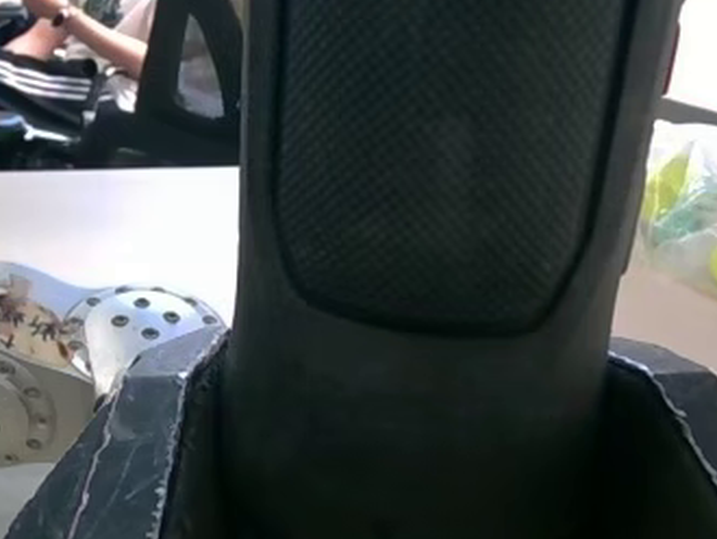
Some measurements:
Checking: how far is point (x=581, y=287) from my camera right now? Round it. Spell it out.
seven centimetres
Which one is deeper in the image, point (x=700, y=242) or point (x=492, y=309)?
point (x=700, y=242)
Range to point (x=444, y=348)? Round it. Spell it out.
six centimetres
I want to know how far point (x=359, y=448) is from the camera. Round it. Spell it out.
seven centimetres
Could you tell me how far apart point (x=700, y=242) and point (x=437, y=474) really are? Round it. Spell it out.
fifty-nine centimetres
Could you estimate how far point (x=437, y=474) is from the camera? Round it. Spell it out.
seven centimetres
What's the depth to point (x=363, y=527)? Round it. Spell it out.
seven centimetres
